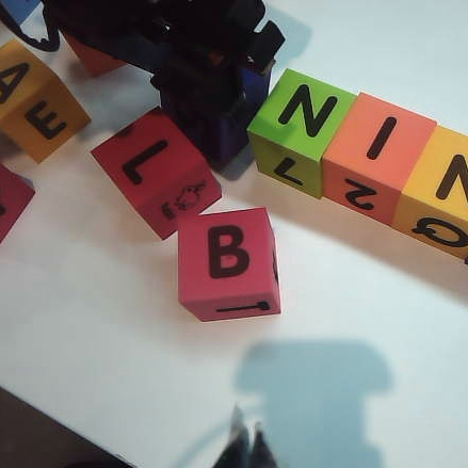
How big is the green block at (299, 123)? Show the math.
True span ≈ 6.7 cm
Edges: (278, 179), (316, 80)
Apparent span = √((316 − 278)² + (179 − 80)²) = 106 px
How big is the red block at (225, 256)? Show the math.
True span ≈ 6.3 cm
Edges: (221, 213), (231, 317)
Apparent span = √((231 − 221)² + (317 − 213)²) = 104 px
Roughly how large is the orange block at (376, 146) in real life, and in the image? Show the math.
True span ≈ 6.9 cm
Edges: (349, 207), (395, 105)
Apparent span = √((395 − 349)² + (207 − 105)²) = 112 px
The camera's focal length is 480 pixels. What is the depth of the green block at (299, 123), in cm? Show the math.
Depth = focal length × true span ÷ apparent span = 480 × 6.7 ÷ 106 = 30.3 cm
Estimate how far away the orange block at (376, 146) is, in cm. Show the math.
Depth = focal length × true span ÷ apparent span = 480 × 6.9 ÷ 112 = 29.6 cm
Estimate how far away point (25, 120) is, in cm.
32.2
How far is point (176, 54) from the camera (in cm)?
22.7
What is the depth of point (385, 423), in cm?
27.8
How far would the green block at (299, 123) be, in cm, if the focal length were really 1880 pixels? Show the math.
Depth = focal length × true span ÷ apparent span = 1880 × 6.7 ÷ 106 = 118.8 cm
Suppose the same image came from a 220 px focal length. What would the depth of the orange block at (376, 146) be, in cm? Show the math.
Depth = focal length × true span ÷ apparent span = 220 × 6.9 ÷ 112 = 13.6 cm
